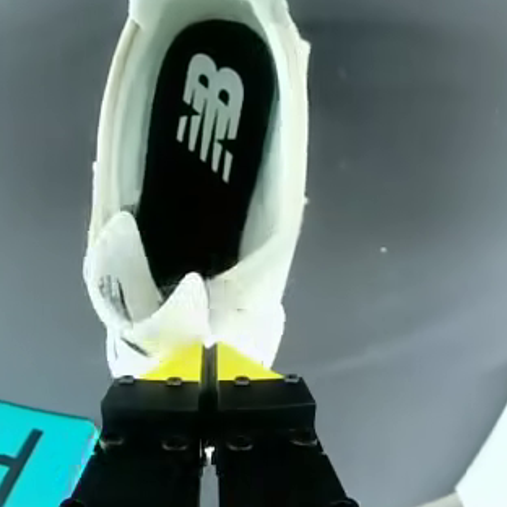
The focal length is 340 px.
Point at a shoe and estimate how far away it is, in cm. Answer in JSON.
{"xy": [202, 147], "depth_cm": 16.6}
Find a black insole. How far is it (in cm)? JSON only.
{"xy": [216, 82], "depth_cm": 15.6}
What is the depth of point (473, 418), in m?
0.254
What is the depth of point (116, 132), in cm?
12.5
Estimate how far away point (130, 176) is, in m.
0.137
